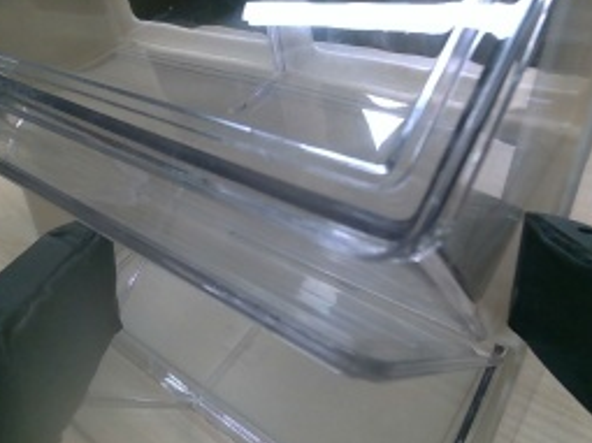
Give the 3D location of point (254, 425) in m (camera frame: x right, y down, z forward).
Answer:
(-0.021, 0.102, 0.252)

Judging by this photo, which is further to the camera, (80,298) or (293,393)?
(293,393)

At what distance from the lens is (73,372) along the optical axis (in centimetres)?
7.9

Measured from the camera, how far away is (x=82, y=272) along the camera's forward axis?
0.080 metres

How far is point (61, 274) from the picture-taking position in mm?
75

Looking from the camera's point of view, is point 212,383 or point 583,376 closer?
point 583,376

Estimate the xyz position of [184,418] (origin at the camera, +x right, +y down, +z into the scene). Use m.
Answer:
(-0.058, 0.102, 0.260)

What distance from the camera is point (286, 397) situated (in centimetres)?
26.0

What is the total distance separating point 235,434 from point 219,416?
0.045 feet

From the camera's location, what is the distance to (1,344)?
0.062 metres

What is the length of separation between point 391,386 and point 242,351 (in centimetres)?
8.3

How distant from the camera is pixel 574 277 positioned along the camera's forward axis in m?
0.083

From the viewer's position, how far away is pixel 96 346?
86 mm

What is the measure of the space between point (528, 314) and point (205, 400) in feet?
0.683

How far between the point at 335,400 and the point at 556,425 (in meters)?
0.100

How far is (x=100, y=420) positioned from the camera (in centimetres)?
26.6

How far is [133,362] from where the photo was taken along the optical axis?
11.38 inches

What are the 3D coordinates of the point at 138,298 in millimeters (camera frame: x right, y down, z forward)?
(-103, 50, 324)

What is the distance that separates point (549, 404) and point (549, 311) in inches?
7.12

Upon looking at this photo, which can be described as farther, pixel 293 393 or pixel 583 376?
pixel 293 393

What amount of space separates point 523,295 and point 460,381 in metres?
0.175
